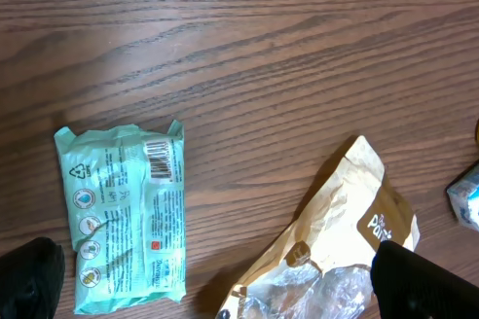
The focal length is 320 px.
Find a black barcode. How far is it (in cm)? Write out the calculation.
Location: (158, 148)
Endpoints: (157, 141), (160, 178)
Apparent size = sqrt((160 - 157)^2 + (178 - 141)^2) = 37 px
Physical size ≈ 2.4 cm
Distance from the camera = focal length * physical size / apparent size = 320 * 2.4 / 37 = 20.8 cm
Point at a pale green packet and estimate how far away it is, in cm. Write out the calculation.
Location: (122, 162)
Endpoints: (69, 221), (184, 214)
Apparent size = sqrt((184 - 69)^2 + (221 - 214)^2) = 115 px
Physical size ≈ 7.1 cm
Distance from the camera = focal length * physical size / apparent size = 320 * 7.1 / 115 = 19.8 cm
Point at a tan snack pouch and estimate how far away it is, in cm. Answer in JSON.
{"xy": [305, 283], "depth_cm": 26.0}
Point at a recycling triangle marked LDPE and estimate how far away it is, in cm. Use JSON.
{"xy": [78, 171], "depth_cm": 18.6}
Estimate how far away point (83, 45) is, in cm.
19.2
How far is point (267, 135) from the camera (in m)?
0.247
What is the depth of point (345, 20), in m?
0.243
